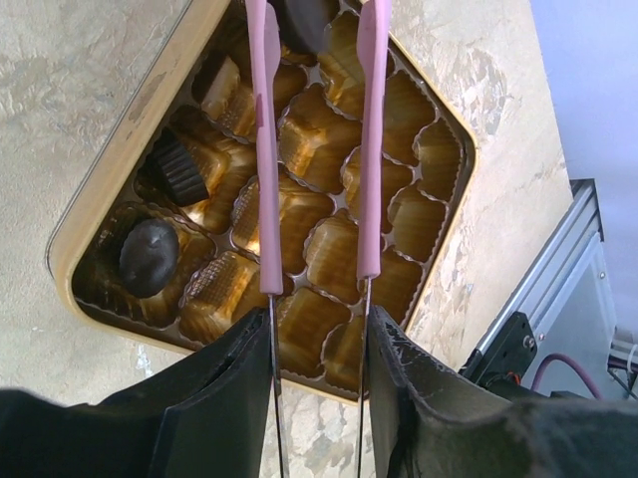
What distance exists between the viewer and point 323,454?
308mm

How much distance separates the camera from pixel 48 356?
0.198m

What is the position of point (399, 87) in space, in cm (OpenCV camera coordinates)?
(4.4, -8.4, 23.4)

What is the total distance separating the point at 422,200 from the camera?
266 millimetres

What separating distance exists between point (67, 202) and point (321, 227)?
11.5cm

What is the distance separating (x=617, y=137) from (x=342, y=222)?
1.296ft

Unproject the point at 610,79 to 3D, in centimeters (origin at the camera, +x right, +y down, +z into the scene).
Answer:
(29.0, -15.9, 40.8)

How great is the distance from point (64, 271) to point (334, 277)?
0.412 feet

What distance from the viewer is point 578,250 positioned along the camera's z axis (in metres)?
0.512

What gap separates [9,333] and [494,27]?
399mm

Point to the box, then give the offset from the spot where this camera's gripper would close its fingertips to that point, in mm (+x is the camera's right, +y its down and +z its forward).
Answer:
[113, 169], offset (-76, -52, 13)

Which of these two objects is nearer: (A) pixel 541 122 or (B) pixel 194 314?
(B) pixel 194 314

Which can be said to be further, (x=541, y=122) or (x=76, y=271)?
(x=541, y=122)

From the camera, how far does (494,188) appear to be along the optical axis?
39.2 cm

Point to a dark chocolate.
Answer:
(305,20)

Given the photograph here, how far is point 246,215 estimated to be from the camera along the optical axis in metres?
0.193

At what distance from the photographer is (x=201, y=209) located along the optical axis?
200 millimetres

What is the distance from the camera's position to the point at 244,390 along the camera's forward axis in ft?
0.317

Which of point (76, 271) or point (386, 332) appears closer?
point (386, 332)
